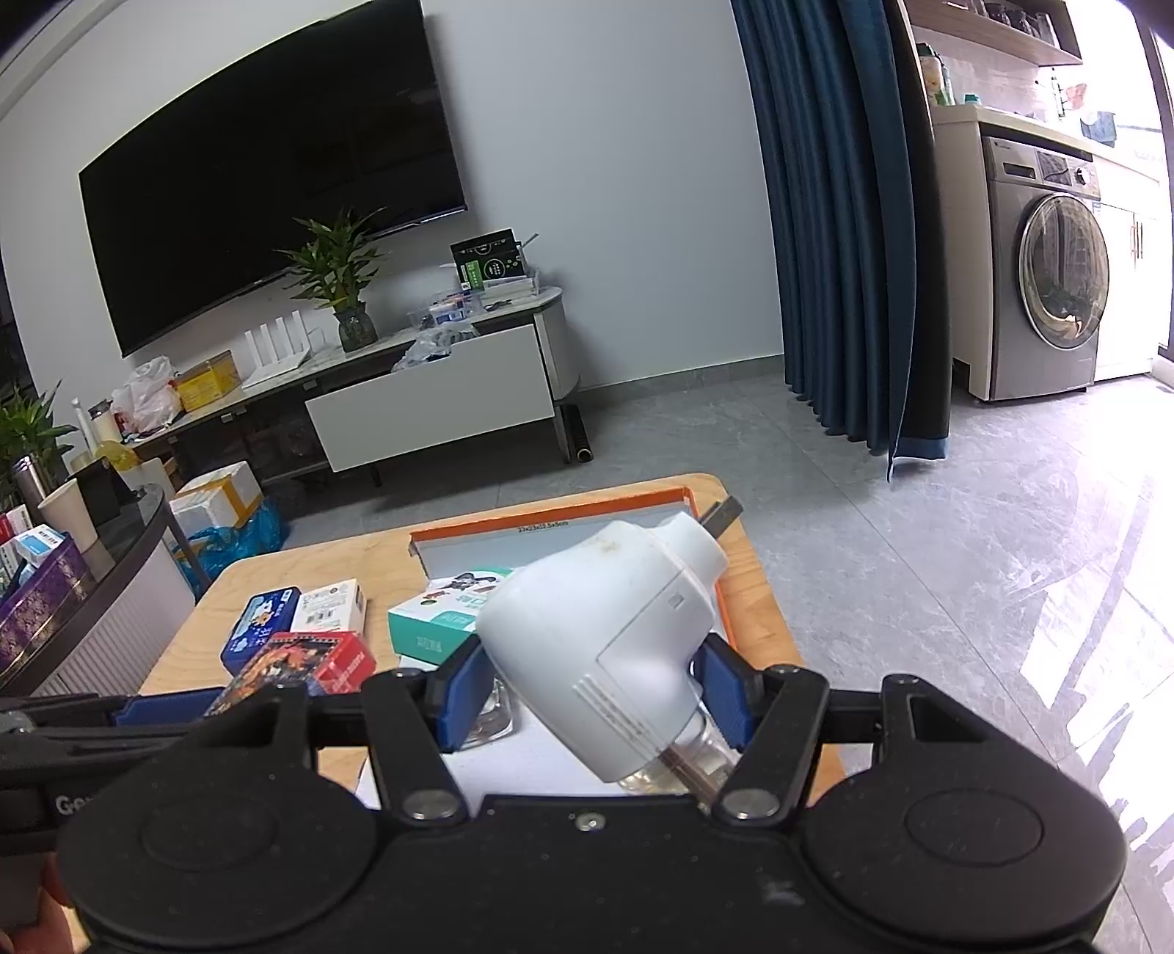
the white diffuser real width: 0.061 m
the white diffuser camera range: 0.115 m
